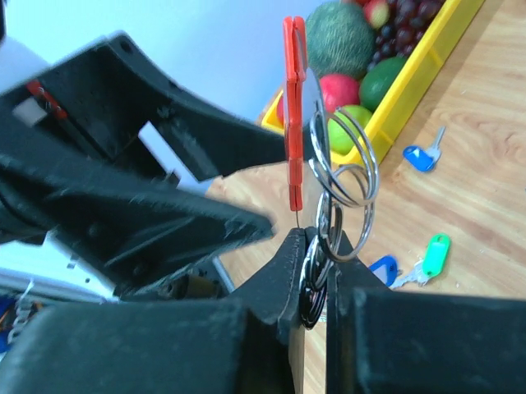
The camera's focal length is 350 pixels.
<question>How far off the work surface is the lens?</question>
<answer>13.7 inches</answer>
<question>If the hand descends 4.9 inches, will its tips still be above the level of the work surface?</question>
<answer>Yes</answer>
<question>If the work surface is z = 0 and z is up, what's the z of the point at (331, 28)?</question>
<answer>4.3 inches</answer>
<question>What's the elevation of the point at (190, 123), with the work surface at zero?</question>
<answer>10.8 inches</answer>
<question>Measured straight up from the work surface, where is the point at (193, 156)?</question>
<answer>10.2 inches</answer>
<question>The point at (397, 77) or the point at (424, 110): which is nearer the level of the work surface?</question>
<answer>The point at (424, 110)</answer>
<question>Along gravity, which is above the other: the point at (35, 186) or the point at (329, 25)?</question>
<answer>The point at (35, 186)</answer>
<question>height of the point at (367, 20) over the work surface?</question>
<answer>3.0 inches</answer>
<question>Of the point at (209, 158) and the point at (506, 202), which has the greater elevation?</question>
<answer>The point at (209, 158)</answer>
